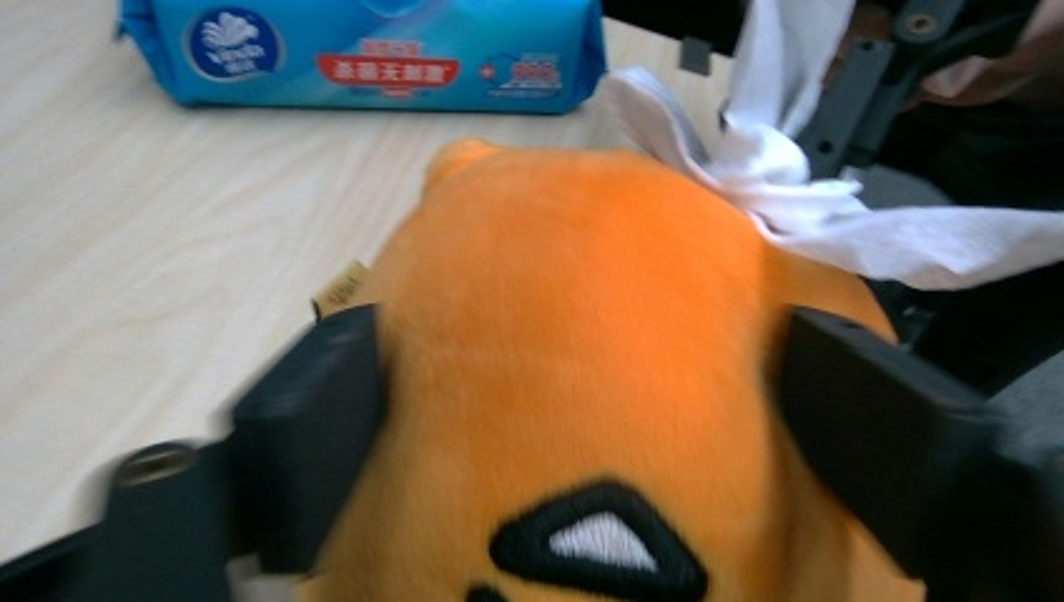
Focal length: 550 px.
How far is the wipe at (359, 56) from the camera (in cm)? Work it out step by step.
True span ≈ 20.0 cm
Edge pixels: (144, 56), (603, 56)
Span in pixels = 603 − 144 = 459 px
Distance = focal length × true span / span in pixels = 550 × 20.0 / 459 = 24.0 cm
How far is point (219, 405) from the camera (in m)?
0.161
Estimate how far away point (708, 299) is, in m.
0.094
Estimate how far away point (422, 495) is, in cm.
7.5
